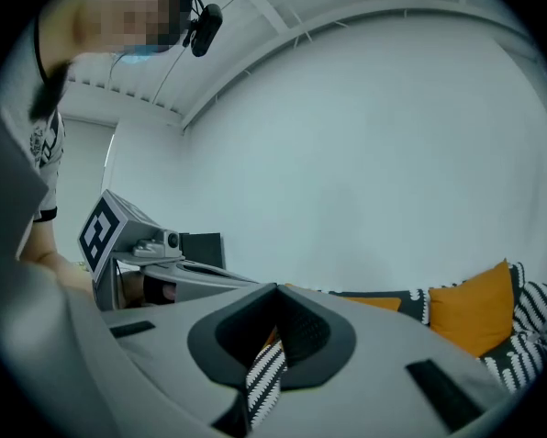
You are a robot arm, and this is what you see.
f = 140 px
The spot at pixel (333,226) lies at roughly 67.3 cm from the camera.
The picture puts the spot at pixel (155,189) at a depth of 126.0 cm.
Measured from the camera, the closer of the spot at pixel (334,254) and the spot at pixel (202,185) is the spot at pixel (334,254).
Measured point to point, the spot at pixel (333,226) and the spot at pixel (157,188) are 175.5 cm apart.
